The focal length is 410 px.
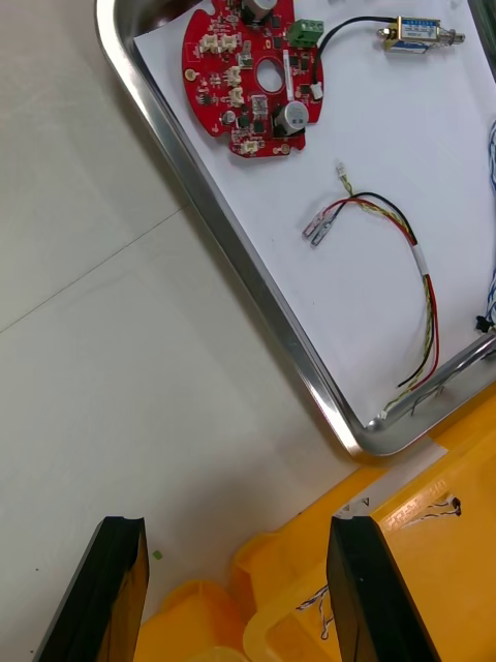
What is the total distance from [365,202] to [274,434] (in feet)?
0.579

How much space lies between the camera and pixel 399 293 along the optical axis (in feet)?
0.982

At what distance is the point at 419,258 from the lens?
0.294 m

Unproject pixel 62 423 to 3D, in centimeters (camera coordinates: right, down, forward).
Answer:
(-11.4, 6.0, 26.1)

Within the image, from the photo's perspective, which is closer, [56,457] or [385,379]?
[56,457]

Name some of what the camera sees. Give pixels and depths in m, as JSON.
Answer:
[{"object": "board", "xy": [251, 78], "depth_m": 0.237}]

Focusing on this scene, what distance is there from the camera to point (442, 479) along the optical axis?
262 millimetres

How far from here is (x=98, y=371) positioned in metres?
0.261

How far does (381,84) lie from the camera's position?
10.45 inches

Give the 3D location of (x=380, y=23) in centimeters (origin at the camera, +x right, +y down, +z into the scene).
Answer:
(9.1, -19.6, 25.8)

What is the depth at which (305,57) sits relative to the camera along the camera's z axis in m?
0.247

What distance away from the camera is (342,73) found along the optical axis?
25.8 centimetres

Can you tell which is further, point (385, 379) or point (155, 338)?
point (385, 379)

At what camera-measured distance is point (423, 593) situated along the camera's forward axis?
0.362 metres

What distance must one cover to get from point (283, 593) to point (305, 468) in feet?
0.290

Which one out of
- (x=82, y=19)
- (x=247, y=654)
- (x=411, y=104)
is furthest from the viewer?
(x=411, y=104)

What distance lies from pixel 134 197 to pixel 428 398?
0.255m

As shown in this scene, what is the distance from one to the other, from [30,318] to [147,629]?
0.239 meters
